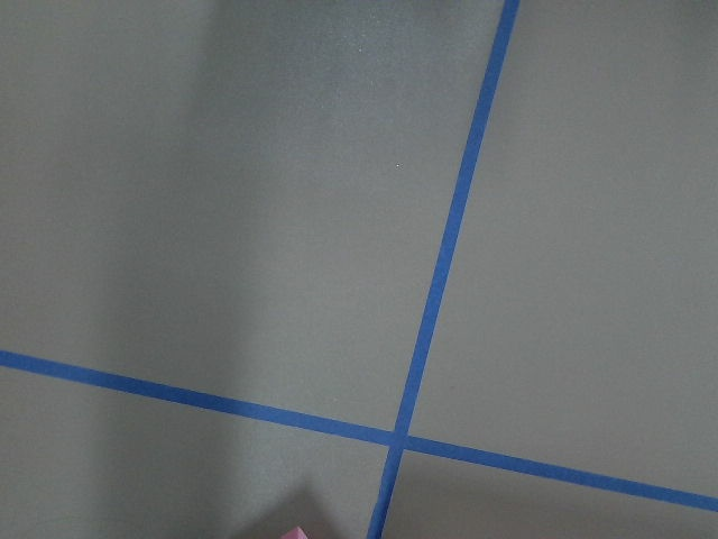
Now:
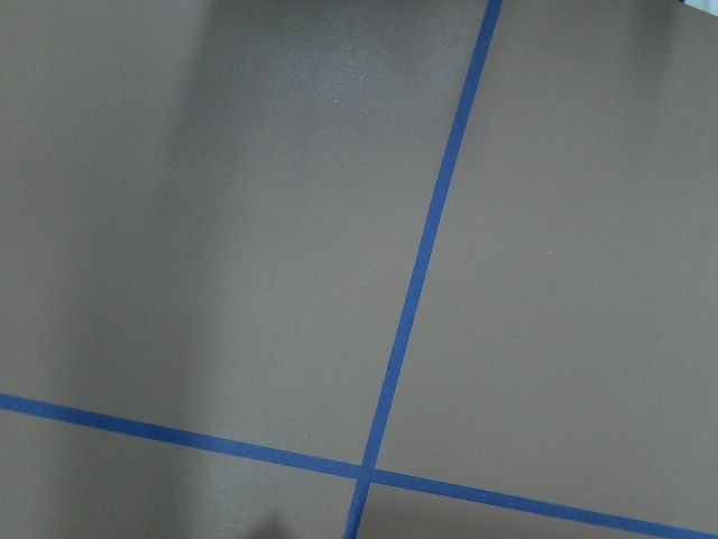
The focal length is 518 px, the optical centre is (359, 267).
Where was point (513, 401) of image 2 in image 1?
[550, 368]
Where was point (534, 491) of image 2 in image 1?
[574, 461]
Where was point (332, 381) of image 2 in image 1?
[362, 347]
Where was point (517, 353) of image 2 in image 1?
[554, 318]
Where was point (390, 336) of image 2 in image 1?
[421, 301]
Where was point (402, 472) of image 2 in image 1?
[435, 439]
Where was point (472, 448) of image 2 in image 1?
[508, 416]
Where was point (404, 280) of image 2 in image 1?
[434, 244]
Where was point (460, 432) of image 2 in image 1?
[495, 400]
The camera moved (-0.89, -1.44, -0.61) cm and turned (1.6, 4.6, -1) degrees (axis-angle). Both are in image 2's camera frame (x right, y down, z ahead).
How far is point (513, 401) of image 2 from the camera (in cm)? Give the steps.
Same point in image 1: (550, 368)
Lens distortion: small
Corrected for the turn = (550, 368) rotated by (-1.6, -4.6, 1) degrees = (503, 383)
Parallax in y = 383 − 401 = -18 px
Pixels from centre = 383 − 267 = 116 px
Depth = (focal length × move down − pixels from centre × move ahead) ÷ parallax = (518 × (-1.44) − 116 × (-0.61)) ÷ (-18) = (-745.92 − (-70.76)) ÷ (-18) = -675.16 ÷ (-18) = 37.5 cm
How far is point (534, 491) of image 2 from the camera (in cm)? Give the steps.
Same point in image 1: (574, 461)
Lens distortion: small
Corrected for the turn = (574, 461) rotated by (-1.6, -4.6, 1) degrees = (525, 475)
Parallax in y = 475 − 491 = -16 px
Pixels from centre = 475 − 267 = 208 px
Depth = (focal length × move down − pixels from centre × move ahead) ÷ parallax = (518 × (-1.44) − 208 × (-0.61)) ÷ (-16) = (-745.92 − (-126.88)) ÷ (-16) = -619.04 ÷ (-16) = 38.7 cm
